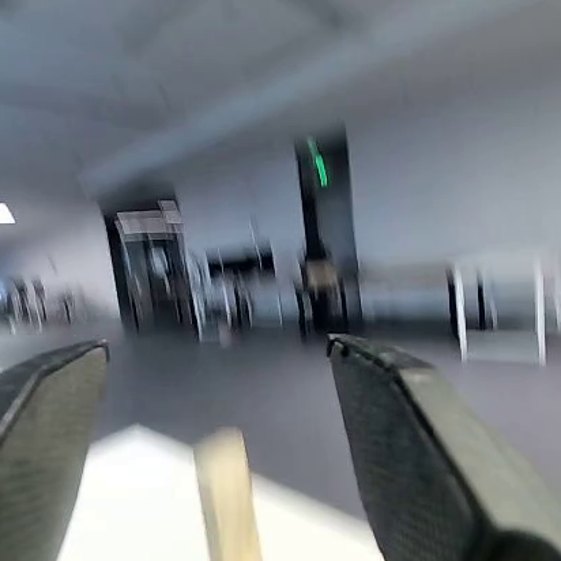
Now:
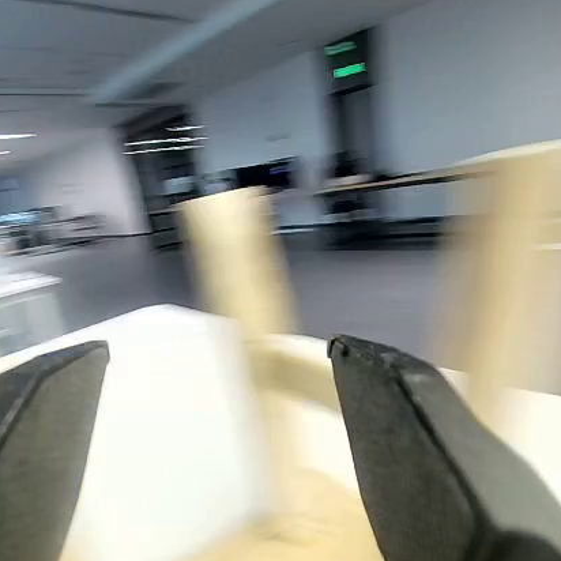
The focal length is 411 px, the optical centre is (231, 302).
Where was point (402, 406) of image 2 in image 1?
on the gripper
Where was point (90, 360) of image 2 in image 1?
on the gripper
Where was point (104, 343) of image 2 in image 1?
on the gripper
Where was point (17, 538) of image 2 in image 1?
on the gripper
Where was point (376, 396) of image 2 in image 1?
on the gripper
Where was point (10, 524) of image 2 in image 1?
on the gripper
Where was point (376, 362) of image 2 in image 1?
on the gripper
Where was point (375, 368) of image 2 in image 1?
on the gripper
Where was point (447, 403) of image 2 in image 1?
on the gripper
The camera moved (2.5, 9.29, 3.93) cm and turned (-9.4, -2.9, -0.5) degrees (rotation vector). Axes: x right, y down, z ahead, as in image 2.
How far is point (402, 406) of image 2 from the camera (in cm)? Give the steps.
In image 1: it moves with the camera, so can't triangulate
Depth: about 6.6 cm
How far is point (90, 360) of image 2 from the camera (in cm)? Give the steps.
In image 1: it moves with the camera, so can't triangulate
Depth: about 9.0 cm
